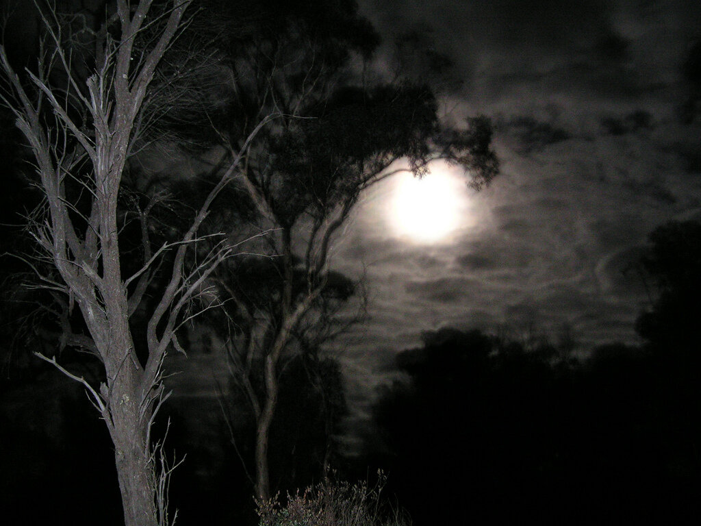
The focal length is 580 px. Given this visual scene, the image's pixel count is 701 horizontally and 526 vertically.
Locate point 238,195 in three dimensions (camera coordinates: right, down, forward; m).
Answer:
(-2.39, -1.44, 12.30)

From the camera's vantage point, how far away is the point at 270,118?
21.4 feet

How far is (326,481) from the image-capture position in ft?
24.8

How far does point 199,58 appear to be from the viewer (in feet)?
27.2

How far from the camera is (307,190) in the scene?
11.7 meters

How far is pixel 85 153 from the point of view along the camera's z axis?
661 cm

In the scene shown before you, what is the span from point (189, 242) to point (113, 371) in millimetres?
1511

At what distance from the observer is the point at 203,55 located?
26.3ft

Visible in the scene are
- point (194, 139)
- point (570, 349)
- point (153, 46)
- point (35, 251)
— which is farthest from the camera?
point (570, 349)

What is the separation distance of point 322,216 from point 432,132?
9.09ft

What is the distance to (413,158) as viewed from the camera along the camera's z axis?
10.9m

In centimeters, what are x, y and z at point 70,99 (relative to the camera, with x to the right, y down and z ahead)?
(-453, -264, 930)

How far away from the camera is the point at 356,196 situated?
37.7 ft

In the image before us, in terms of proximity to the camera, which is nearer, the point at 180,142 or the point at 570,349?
the point at 180,142

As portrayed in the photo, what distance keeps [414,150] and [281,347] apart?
460 centimetres

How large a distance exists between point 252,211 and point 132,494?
811cm

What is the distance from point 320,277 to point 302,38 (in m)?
4.85

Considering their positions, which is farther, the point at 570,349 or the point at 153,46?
the point at 570,349

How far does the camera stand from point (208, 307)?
5.78m

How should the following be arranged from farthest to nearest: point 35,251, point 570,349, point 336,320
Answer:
point 570,349
point 336,320
point 35,251

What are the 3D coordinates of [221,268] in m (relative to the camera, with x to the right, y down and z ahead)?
(-2.84, 0.13, 12.66)

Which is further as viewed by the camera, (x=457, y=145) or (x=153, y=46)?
(x=457, y=145)

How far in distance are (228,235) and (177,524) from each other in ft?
30.9
